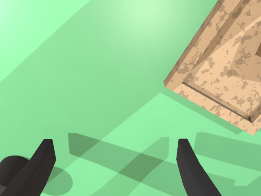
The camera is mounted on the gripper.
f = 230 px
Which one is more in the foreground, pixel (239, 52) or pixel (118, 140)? pixel (239, 52)
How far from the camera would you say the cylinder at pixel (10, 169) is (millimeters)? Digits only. 171
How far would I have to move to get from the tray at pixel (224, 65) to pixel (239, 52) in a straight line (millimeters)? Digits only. 12
